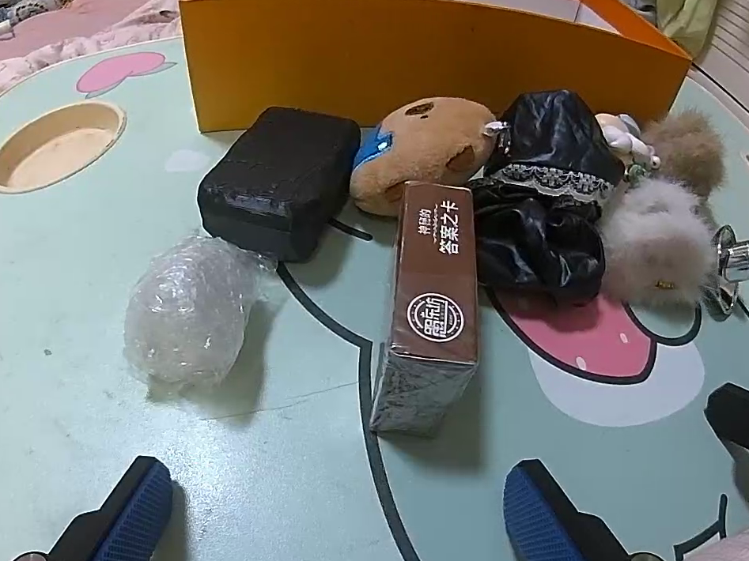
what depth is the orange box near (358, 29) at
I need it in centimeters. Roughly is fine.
~16 cm
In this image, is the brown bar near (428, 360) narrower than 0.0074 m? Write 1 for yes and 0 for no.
0
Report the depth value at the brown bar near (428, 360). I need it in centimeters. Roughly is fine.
~9 cm
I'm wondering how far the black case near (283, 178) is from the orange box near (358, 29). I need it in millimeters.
~79 mm
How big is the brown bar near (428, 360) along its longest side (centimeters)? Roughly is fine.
~6 cm
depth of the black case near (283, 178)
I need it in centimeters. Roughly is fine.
~14 cm
